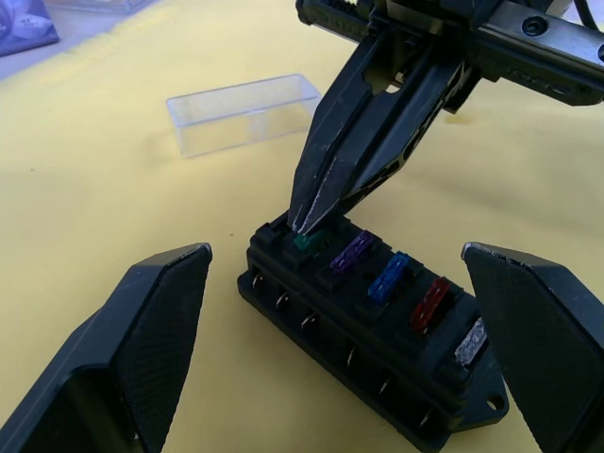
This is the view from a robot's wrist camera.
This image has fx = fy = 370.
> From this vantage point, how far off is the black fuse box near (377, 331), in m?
Close to 0.115 meters.
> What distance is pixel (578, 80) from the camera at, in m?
0.099 meters, roughly.
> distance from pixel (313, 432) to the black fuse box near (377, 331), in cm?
Somewhere around 3.9 centimeters.
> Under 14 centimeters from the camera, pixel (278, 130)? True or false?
False
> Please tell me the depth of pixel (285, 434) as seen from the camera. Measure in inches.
4.6 inches, roughly.
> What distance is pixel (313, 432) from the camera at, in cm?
Roughly 11.8 centimeters from the viewpoint.
